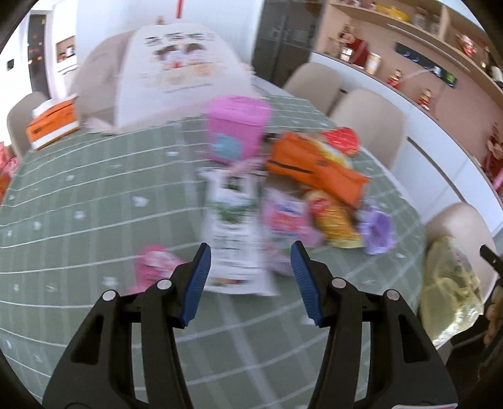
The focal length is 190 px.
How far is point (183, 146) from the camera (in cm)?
31.5
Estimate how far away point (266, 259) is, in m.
0.18
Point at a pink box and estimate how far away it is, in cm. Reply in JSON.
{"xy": [235, 129], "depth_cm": 24.0}
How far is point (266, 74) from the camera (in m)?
1.61
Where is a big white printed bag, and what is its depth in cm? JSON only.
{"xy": [176, 72], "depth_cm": 34.5}
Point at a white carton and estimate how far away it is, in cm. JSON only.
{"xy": [234, 232], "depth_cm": 19.5}
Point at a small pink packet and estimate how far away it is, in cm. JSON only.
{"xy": [155, 262], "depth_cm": 16.8}
